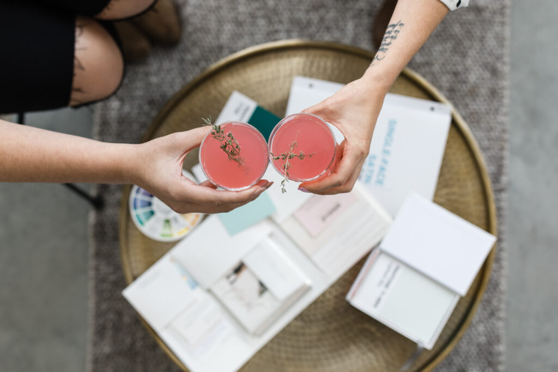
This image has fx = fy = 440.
Query: depth of the mint green card at column 248, row 214 relative to the thyme sprig garnish at column 287, row 162, how much more
Measure in inches. Answer in JSON.
Result: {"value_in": 8.2}
Query: how far apart the pink drink in glass at column 232, row 168 and the white box lid at column 438, row 243
Measure in inches. Answer in JSON.
Result: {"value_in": 15.3}
Query: Say the depth of the white box lid. Measure in inches. Answer in JSON.
Result: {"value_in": 29.1}
